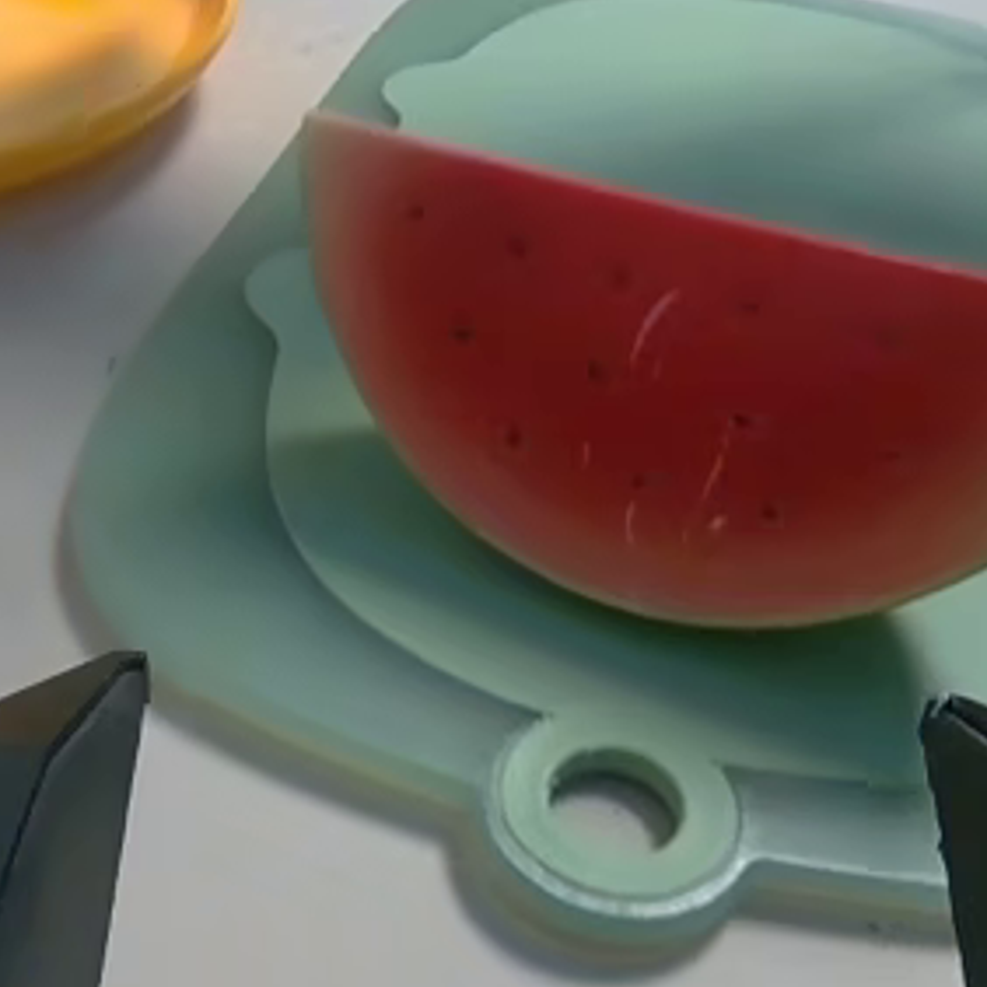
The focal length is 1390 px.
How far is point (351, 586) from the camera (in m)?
0.23
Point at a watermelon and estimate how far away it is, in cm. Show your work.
Position in the image: (712, 418)
Edges: (668, 616), (762, 224)
Apparent span = sqrt((762 - 668)^2 + (616 - 224)^2) = 403 px
Actual span ≈ 6.0 cm
Depth = focal length * actual span / apparent span = 1390 * 6.0 / 403 = 20.7 cm
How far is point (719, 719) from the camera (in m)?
0.22
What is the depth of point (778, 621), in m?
0.21
